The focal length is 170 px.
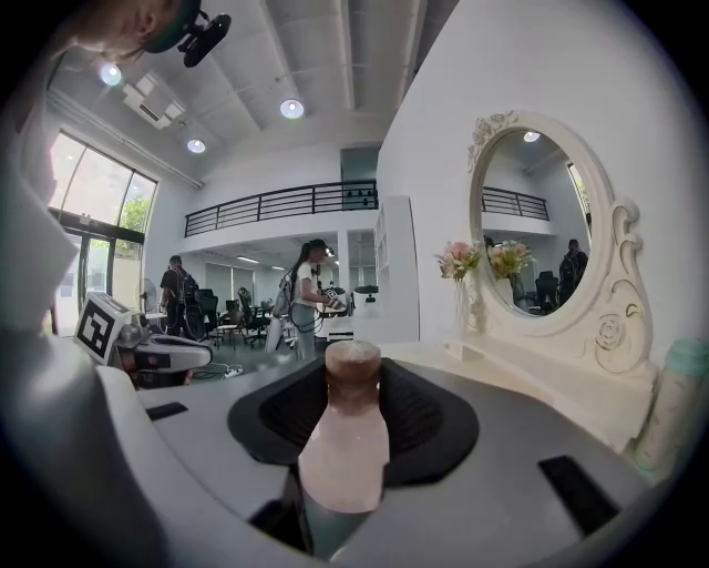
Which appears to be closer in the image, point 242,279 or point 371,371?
point 371,371

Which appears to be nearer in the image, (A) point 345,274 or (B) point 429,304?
(B) point 429,304

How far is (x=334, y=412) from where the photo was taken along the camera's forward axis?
9.1 centimetres

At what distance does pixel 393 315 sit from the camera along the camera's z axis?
4.736 feet

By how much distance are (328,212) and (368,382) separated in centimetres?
406.2

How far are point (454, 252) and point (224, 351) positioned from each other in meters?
3.62

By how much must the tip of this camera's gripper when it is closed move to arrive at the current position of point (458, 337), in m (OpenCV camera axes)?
(0.404, 0.165, 0.459)

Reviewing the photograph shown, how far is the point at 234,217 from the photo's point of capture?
3.89 meters

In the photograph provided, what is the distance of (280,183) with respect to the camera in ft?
12.64

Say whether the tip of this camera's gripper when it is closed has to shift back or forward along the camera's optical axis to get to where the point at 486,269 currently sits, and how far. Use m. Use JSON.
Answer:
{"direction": "forward", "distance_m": 0.453}

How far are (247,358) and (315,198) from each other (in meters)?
3.72

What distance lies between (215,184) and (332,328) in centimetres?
594.9

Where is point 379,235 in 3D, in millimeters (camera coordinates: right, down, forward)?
(301, -539, 1952)

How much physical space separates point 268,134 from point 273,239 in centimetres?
341.1

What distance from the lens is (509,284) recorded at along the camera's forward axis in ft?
1.76

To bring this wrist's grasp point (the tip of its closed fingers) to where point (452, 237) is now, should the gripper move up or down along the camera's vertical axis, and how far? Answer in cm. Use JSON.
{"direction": "up", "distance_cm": 28.4}

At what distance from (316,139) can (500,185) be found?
5103 mm

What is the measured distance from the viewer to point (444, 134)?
2.244 feet

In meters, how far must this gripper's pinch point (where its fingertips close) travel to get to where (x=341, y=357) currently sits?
0.02

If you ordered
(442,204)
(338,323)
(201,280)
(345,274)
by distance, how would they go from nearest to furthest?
1. (442,204)
2. (338,323)
3. (345,274)
4. (201,280)

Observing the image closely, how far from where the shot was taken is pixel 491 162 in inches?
17.41

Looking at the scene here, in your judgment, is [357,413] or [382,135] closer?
[357,413]

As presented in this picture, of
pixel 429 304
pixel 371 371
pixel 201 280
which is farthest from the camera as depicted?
pixel 201 280

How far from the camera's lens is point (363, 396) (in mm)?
88

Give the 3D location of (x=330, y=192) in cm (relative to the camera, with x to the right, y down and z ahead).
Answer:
(-58.0, -218.0, 384.3)

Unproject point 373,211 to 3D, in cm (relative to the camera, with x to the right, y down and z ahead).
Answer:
(45.3, -160.1, 368.8)

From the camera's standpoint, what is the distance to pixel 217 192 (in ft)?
12.93
